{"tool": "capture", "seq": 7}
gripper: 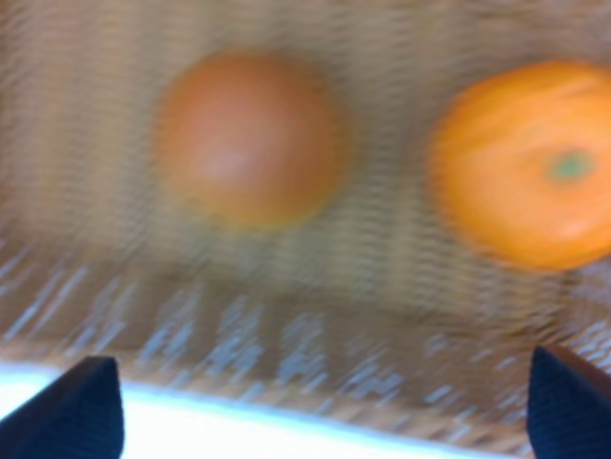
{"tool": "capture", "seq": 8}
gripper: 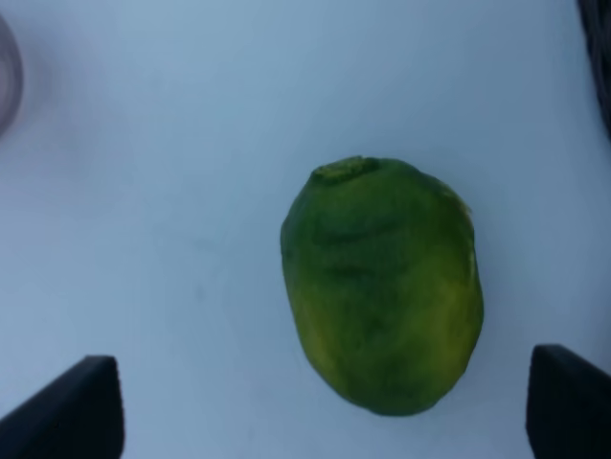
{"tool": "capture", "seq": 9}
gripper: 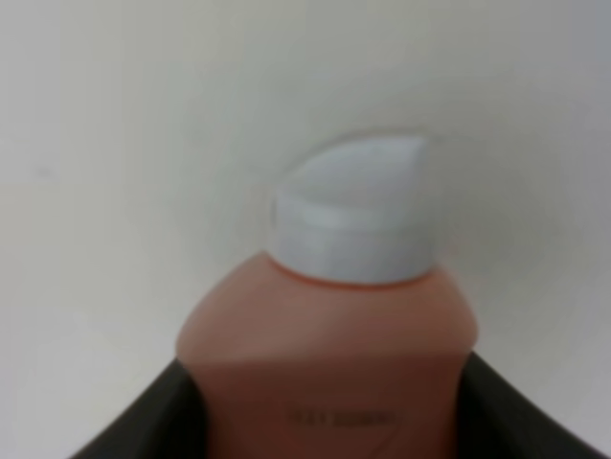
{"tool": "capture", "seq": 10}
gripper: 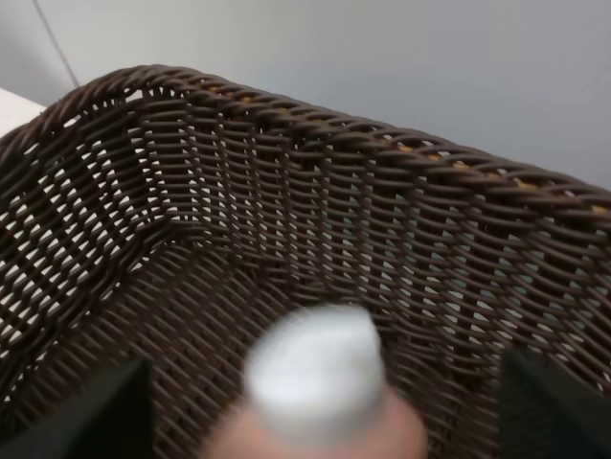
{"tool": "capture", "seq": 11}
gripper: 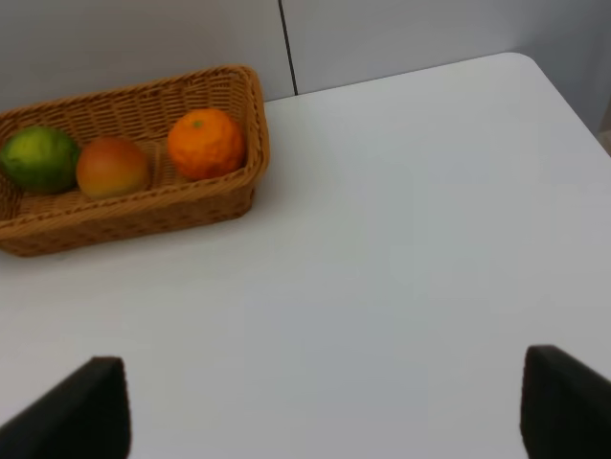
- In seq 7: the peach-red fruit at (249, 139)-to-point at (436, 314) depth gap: 2.1 in
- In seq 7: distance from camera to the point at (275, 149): 7.9 in
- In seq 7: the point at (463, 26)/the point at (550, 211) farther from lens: The point at (463, 26)
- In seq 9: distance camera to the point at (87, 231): 6.5 in
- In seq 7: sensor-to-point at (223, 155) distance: 7.9 in
